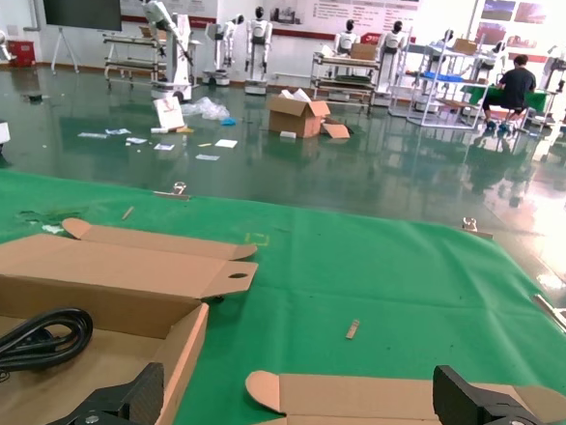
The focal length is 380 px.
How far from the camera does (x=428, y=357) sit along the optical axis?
1.343 feet

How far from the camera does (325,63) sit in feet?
16.99

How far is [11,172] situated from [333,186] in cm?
241.8

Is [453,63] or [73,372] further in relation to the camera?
[453,63]

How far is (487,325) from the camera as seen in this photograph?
18.38 inches

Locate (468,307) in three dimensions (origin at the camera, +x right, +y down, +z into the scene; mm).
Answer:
(243, 125, 496)

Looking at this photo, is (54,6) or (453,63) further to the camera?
(54,6)

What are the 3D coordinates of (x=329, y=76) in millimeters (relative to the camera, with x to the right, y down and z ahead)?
(659, -1916, 5344)

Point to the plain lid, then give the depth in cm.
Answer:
[381,398], 35.2 cm

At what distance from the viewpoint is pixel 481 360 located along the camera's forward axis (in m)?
0.41

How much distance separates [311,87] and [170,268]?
5.34 metres

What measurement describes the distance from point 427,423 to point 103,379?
293 millimetres

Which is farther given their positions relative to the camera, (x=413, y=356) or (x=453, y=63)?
(x=453, y=63)

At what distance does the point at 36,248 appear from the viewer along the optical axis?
479mm

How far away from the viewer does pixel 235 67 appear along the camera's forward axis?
5670 mm

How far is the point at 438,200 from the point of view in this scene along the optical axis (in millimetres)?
2928

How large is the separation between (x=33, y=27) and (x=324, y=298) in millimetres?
6536

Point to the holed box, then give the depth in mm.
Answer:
(91,297), 385 mm

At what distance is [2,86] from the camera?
465.5 centimetres
